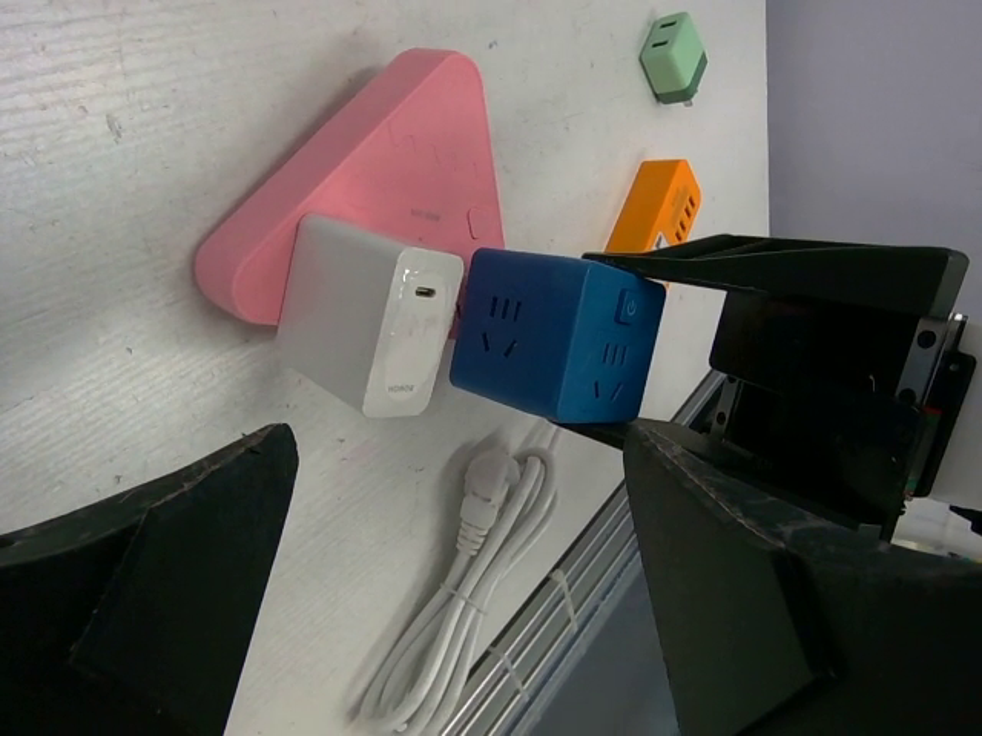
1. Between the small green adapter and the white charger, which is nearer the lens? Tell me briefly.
Looks like the white charger.
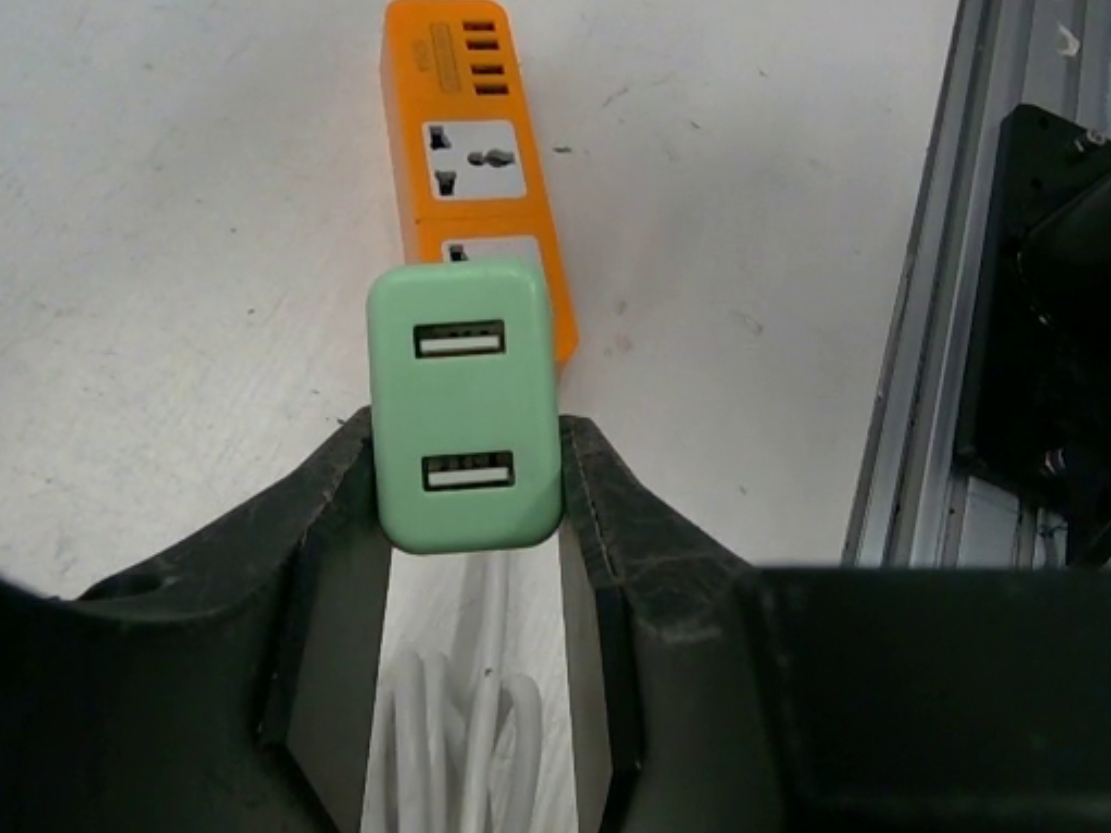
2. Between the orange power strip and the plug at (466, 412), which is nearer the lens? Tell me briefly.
Looks like the plug.
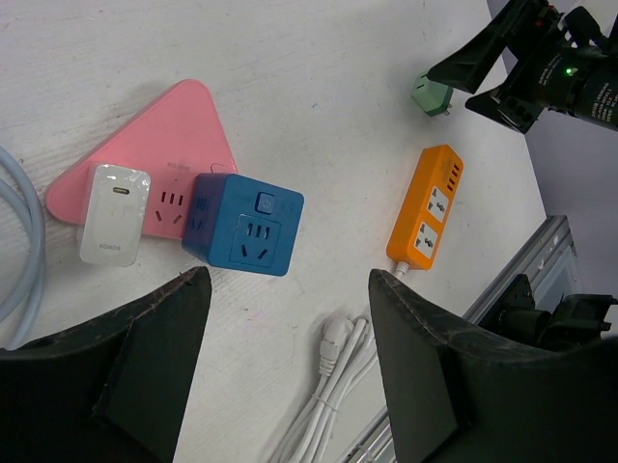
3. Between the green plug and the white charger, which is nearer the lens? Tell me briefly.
Looks like the white charger.
